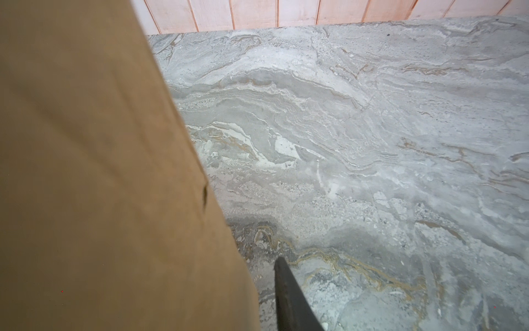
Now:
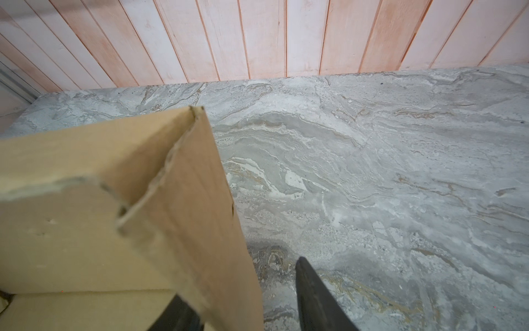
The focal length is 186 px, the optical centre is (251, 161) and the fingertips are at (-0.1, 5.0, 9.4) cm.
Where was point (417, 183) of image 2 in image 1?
[424, 148]
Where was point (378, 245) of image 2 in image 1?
[379, 217]
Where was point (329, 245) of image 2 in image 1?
[324, 219]
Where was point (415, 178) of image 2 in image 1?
[422, 143]
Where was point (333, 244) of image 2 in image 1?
[329, 218]
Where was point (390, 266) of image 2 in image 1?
[391, 240]
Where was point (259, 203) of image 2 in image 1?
[244, 174]
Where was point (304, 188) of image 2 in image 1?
[296, 156]
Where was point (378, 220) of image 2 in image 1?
[379, 191]
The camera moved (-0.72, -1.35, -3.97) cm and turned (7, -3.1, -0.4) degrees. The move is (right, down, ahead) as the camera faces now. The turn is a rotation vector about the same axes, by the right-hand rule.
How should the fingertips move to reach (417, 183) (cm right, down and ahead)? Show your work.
Same point in image 1: (424, 148)
Lens distortion: small
With the camera's turn undone = (424, 148) rotated by (-7, 3.1, 0.4) degrees = (444, 172)
Parallax in x = 444 − 417 = 27 px
Pixels from centre = 444 − 251 = 193 px
Depth = (focal length × move right − pixels from centre × move ahead) ÷ parallax = (186 × (-0.72) − 193 × (-3.97)) ÷ 27 = (-133.92 − (-766.21)) ÷ 27 = 632.29 ÷ 27 = 23.4 cm
Right of the camera ≈ 21.1 cm
Down from the camera ≈ 2.6 cm
From the fingertips = (right, down, depth) − fingertips = (21.1, 2.6, 23.4) − (-0.1, 5.0, 9.4) = (21.2, -2.4, 14.0) cm
Between the fingers? no
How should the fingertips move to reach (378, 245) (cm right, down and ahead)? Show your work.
Same point in image 1: (379, 217)
Lens distortion: small
With the camera's turn undone = (379, 217) rotated by (-7, 3.1, 0.4) degrees = (401, 247)
Parallax in x = 401 − 378 = 23 px
Pixels from centre = 401 − 251 = 150 px
Depth = (focal length × move right − pixels from centre × move ahead) ÷ parallax = (186 × (-0.72) − 150 × (-3.97)) ÷ 23 = (-133.92 − (-595.5)) ÷ 23 = 461.58 ÷ 23 = 20.1 cm
Right of the camera ≈ 13.8 cm
Down from the camera ≈ 8.5 cm
From the fingertips = (right, down, depth) − fingertips = (13.8, 8.5, 20.1) − (-0.1, 5.0, 9.4) = (13.9, 3.5, 10.7) cm
Between the fingers? no
